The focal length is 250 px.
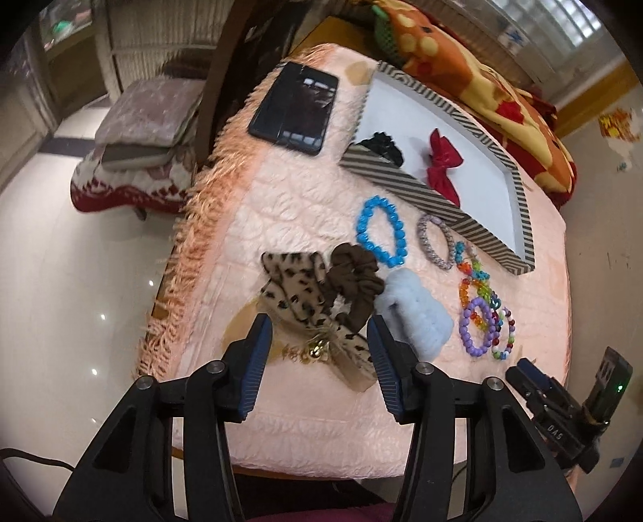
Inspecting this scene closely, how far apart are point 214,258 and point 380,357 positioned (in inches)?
5.29

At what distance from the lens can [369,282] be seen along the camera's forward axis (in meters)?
0.18

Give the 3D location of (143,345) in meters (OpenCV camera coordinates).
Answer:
(-0.131, 0.063, 0.144)

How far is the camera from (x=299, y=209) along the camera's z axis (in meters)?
0.20

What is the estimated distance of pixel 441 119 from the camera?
328mm

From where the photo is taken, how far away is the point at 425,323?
174 mm

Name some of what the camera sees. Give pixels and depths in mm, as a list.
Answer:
- gold bell (318,349): 173 mm
- pink quilted desk (314,209): 208 mm

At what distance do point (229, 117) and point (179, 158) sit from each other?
0.19 m

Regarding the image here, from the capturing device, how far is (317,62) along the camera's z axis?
0.26 meters

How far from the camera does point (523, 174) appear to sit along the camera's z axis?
38.3 centimetres

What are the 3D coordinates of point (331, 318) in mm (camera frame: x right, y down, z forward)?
(9, 40, 175)

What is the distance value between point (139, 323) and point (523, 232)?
1182mm

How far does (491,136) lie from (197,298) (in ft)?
1.75

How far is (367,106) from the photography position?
0.27 meters

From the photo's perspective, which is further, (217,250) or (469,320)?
(469,320)

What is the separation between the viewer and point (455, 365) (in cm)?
21.7

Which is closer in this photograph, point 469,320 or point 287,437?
point 287,437

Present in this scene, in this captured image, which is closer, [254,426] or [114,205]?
[254,426]
